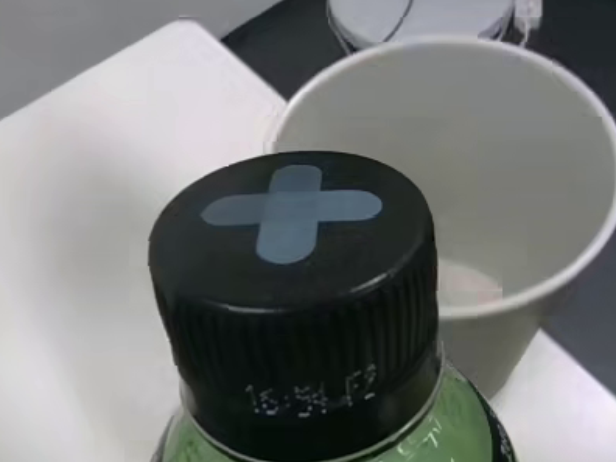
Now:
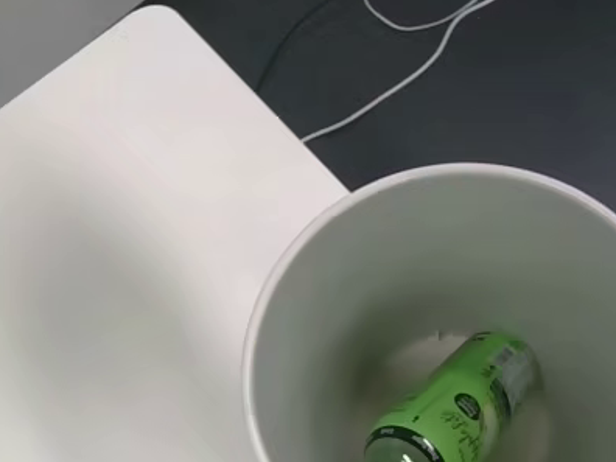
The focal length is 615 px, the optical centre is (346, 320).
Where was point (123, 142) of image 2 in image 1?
[148, 120]
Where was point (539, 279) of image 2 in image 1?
[501, 156]
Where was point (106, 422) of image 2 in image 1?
[117, 337]
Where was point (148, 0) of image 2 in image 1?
hidden
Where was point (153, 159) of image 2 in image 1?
[173, 132]
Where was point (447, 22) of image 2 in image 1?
hidden
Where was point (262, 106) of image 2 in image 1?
[270, 93]
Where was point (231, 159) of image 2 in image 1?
[242, 132]
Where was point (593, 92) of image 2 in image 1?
hidden
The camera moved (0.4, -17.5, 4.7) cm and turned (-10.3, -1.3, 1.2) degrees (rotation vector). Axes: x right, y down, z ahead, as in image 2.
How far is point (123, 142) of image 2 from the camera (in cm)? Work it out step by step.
Same point in image 1: (148, 120)
Lens distortion: small
With the camera's turn undone = (148, 120) rotated by (10.3, 1.3, -1.2) degrees = (143, -5)
Shift in y = -5 − 142 = -147 px
Pixels from centre = -5 − 320 = -325 px
Depth = (focal length × move down − pixels from centre × move ahead) / shift = (615 × (-17.5) − (-325) × 4.7) / (-147) = (-10762.5 − (-1527.5)) / (-147) = -9235 / (-147) = 62.8 cm
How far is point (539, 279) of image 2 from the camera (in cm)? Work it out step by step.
Same point in image 1: (501, 156)
Lens distortion: small
With the camera's turn undone = (501, 156) rotated by (10.3, 1.3, -1.2) degrees = (522, 25)
Shift in y = 25 − 279 = -254 px
Pixels from centre = 25 − 320 = -295 px
Depth = (focal length × move down − pixels from centre × move ahead) / shift = (615 × (-17.5) − (-295) × 4.7) / (-254) = (-10762.5 − (-1386.5)) / (-254) = -9376 / (-254) = 36.9 cm
